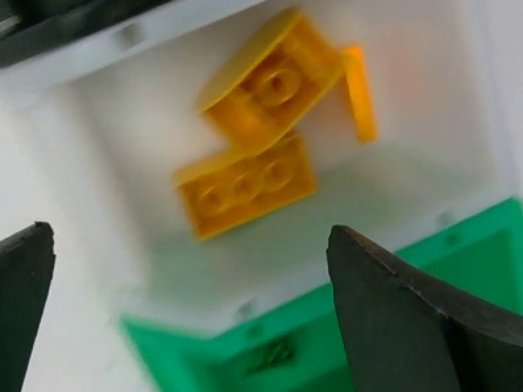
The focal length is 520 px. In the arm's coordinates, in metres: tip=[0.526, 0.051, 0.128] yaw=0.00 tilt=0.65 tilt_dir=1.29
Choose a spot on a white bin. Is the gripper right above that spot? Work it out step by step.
White bin: at (420, 56)
Spot straight below the gripper: (152, 153)
Offset right in the picture ≈ 0.110 m
Offset up in the picture ≈ 0.047 m
Picture right, in the arm's axes = (cos(yaw), sin(yaw)) = (cos(0.00), sin(0.00)) = (1.000, 0.000)
Picture up, in the arm's axes = (-sin(yaw), cos(yaw)) = (0.000, 1.000)
Move = offset right × picture right + offset up × picture up = 0.110 × (1.000, 0.000) + 0.047 × (0.000, 1.000) = (0.110, 0.047) m
Goal = tip + move = (0.526, 0.051) + (0.110, 0.047) = (0.636, 0.098) m
Length of the move = √(0.110² + 0.047²) = 0.120 m
Lined up (within 0.02 m)? 0.120 ≥ 0.02, so no
